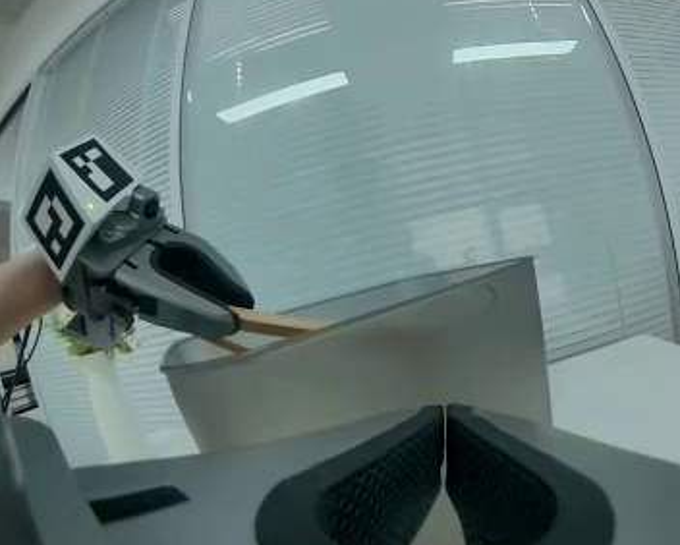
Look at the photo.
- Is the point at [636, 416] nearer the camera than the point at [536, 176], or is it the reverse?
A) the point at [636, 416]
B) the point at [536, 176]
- A) the point at [636, 416]
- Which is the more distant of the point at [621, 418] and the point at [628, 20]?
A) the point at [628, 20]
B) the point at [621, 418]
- A) the point at [628, 20]
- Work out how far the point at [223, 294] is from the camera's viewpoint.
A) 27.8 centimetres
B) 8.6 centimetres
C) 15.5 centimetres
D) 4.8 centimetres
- A) 27.8 centimetres
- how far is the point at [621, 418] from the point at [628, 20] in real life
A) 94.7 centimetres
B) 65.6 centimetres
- A) 94.7 centimetres
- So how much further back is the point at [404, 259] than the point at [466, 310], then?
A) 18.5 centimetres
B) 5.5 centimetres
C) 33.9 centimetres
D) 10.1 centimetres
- C) 33.9 centimetres
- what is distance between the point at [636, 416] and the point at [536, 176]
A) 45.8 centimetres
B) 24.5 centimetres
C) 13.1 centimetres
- A) 45.8 centimetres
